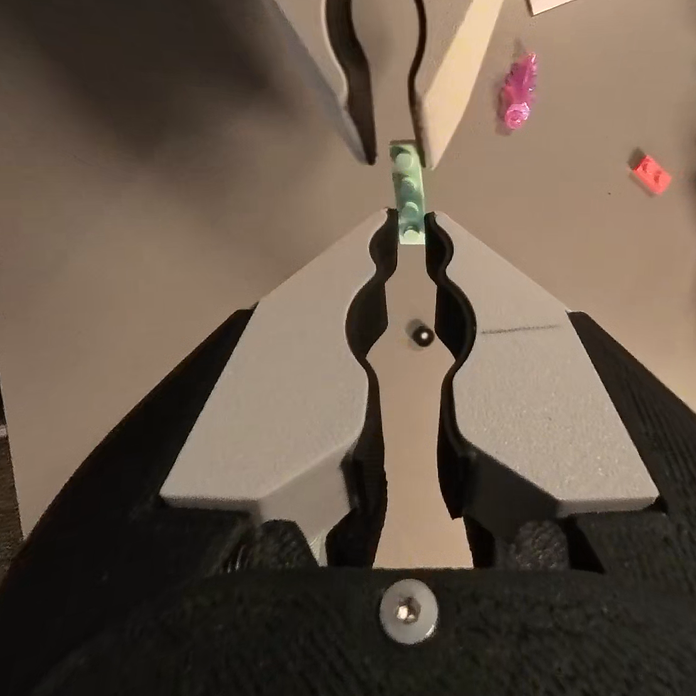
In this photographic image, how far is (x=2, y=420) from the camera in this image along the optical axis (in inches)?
15.88

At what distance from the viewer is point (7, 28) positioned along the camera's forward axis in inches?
5.90

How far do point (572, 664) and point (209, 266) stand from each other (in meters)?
0.158

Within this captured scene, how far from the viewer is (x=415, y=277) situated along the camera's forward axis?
0.625 feet

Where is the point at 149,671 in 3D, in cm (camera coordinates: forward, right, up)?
(5.5, -1.7, -2.8)

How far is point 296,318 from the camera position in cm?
9.7

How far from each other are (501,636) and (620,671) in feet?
0.035

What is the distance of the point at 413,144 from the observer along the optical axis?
0.413 feet

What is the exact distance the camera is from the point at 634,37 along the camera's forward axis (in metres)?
0.169

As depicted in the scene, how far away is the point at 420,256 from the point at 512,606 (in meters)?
0.148

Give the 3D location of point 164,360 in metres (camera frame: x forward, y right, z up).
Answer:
(0.189, -0.061, -0.001)

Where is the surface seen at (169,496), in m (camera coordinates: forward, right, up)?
(0.073, -0.022, -0.017)

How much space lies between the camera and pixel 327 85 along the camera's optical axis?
0.115m

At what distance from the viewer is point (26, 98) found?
157 millimetres

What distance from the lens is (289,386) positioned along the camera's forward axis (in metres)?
0.085
